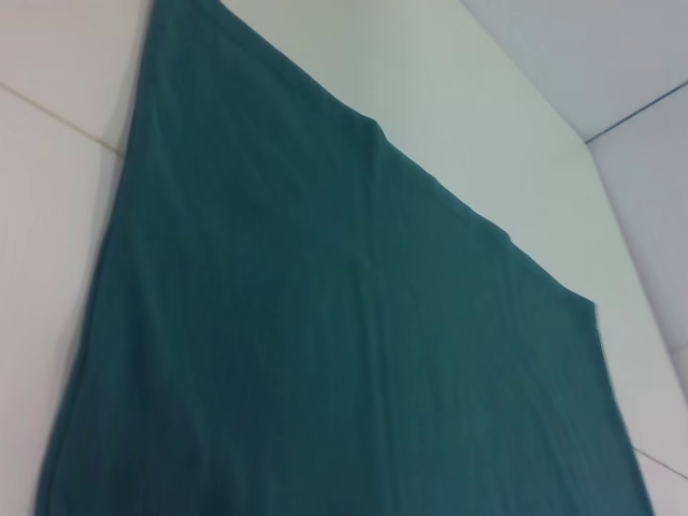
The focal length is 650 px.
1. Tell me how far into the scene the point at (548, 206) sits, measured from the camera.
A: 0.772 metres
B: 1.375 metres
A
2. Is the point at (419, 36) nearer than 0.5 metres to the camera or not?
A: No
B: Yes
A
3. Is it more than 0.13 metres from the camera to the point at (47, 166)?
A: Yes
B: No
A
